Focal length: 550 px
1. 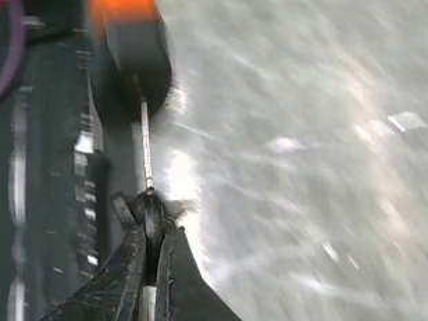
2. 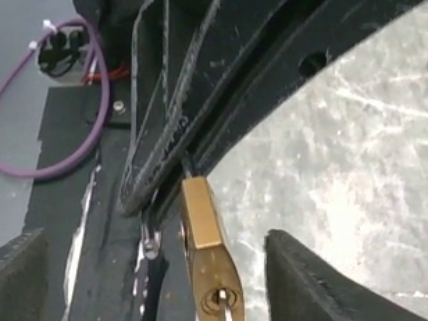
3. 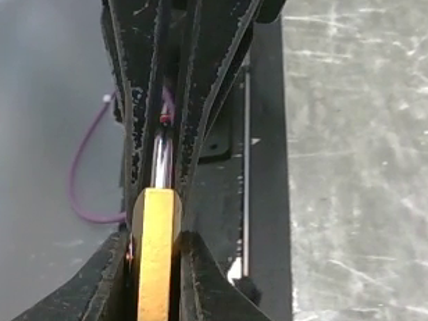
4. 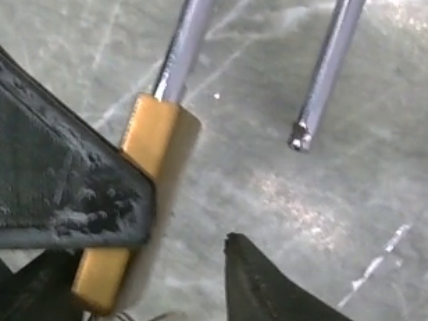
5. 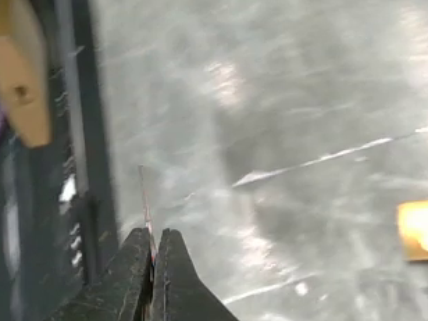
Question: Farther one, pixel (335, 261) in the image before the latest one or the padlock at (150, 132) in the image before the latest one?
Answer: pixel (335, 261) in the image before the latest one

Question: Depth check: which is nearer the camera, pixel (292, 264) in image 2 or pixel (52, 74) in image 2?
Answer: pixel (292, 264) in image 2

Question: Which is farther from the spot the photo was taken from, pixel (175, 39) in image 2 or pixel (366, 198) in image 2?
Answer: pixel (366, 198) in image 2

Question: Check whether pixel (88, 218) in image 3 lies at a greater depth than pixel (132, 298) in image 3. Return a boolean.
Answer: true

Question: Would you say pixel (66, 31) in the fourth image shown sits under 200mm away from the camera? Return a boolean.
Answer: false

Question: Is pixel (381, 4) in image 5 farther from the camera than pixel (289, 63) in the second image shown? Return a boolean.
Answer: true

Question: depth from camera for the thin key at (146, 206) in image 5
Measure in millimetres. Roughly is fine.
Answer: 433mm

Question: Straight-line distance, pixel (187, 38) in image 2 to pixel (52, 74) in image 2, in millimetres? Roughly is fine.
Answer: 405mm

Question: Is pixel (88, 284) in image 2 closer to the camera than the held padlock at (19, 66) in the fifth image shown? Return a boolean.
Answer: false

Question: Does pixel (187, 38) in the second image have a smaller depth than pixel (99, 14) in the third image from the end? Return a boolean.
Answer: true

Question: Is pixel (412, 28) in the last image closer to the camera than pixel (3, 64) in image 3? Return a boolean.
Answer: true

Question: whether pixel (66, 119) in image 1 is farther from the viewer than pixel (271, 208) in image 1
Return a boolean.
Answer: true

